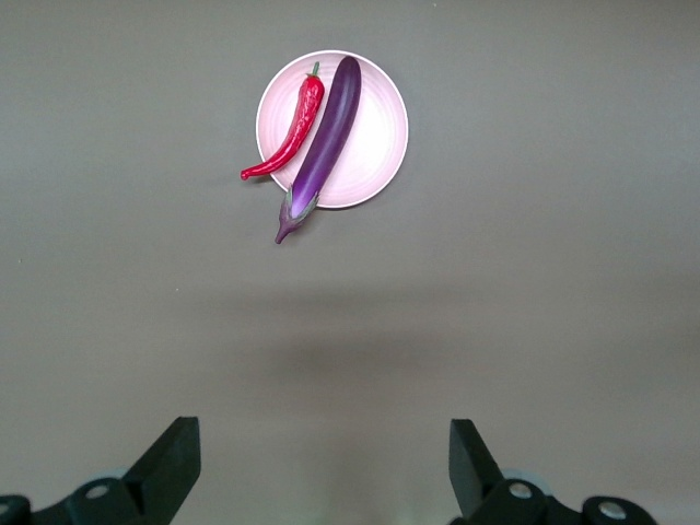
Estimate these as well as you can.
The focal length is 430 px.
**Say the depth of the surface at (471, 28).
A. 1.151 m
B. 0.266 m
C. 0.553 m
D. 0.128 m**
C

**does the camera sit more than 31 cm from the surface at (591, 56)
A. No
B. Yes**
B

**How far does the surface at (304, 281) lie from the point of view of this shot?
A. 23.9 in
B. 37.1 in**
A

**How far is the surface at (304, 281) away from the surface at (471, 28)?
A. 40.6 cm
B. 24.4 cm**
A

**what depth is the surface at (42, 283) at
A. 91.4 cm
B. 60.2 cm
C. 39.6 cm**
B

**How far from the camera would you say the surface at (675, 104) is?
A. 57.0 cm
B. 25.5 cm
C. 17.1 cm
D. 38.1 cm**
A

